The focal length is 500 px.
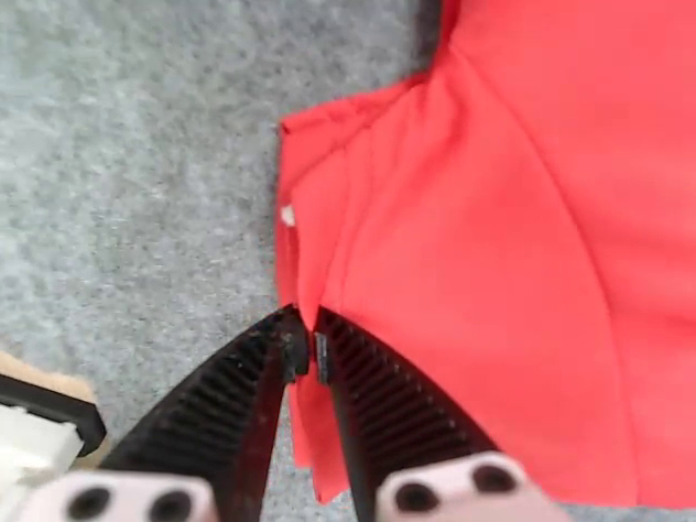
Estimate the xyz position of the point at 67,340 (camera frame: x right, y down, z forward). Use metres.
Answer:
(-0.081, 0.023, 0.145)

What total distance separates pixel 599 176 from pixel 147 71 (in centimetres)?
10.3

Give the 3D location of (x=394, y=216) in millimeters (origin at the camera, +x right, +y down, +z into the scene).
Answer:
(11, -11, 118)

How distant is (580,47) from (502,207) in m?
0.04

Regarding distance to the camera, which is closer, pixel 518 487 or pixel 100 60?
pixel 518 487

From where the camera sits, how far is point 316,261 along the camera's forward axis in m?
0.12

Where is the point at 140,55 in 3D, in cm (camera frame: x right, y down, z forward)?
(-4.5, -4.4, 10.7)

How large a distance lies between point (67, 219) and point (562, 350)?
0.430 feet

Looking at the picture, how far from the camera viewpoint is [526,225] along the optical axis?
4.68 inches

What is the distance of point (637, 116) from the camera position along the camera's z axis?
0.355ft

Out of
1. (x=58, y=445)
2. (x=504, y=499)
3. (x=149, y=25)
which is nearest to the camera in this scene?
(x=504, y=499)

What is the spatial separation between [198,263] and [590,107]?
10.1 centimetres

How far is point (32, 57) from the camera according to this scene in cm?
10.8

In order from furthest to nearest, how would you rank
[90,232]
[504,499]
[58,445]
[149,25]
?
[58,445] > [90,232] > [149,25] > [504,499]

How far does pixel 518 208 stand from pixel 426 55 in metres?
0.04

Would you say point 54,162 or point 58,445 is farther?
point 58,445

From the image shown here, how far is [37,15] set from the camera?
0.340 ft

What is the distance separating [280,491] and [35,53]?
149 mm

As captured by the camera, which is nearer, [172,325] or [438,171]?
[438,171]

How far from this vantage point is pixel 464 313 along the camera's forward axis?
0.13 m

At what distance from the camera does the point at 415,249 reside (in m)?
0.12

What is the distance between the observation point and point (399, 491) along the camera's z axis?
7.4cm

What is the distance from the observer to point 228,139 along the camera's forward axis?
116mm
